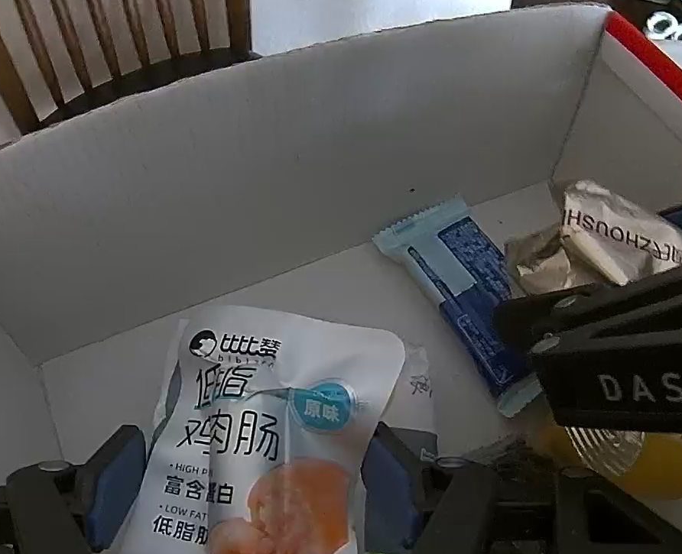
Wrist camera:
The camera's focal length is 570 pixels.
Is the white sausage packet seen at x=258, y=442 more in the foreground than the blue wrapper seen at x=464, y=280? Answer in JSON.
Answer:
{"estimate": true}
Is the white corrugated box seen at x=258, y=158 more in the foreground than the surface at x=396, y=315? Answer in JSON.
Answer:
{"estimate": true}
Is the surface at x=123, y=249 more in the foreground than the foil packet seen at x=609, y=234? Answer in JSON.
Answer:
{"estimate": false}
